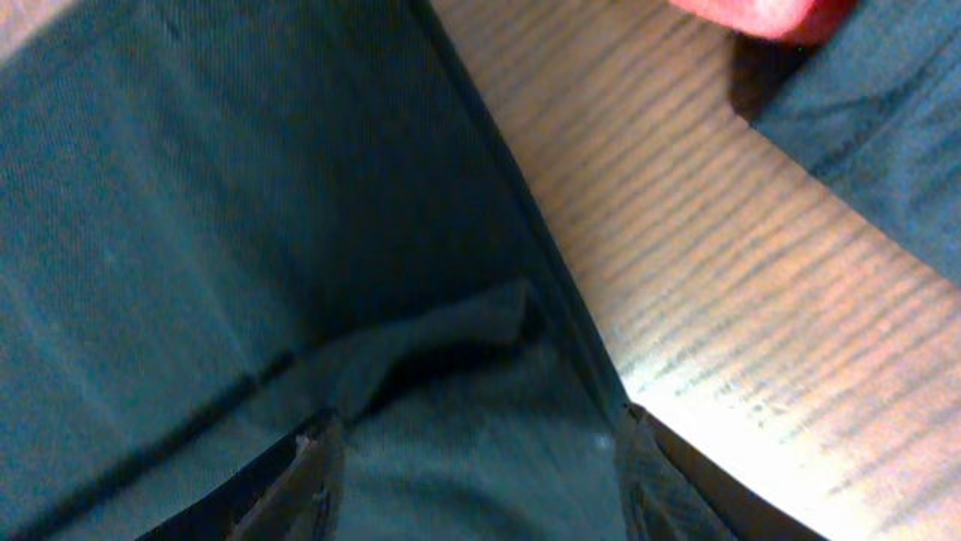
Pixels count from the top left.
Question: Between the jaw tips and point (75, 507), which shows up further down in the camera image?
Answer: Point (75, 507)

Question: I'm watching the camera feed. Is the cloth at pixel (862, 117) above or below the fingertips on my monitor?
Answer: Above

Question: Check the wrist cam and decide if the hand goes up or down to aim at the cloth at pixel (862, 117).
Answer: Up

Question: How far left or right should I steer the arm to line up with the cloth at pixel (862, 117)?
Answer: 0.069 m right

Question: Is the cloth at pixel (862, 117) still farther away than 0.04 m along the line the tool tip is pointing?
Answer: Nope

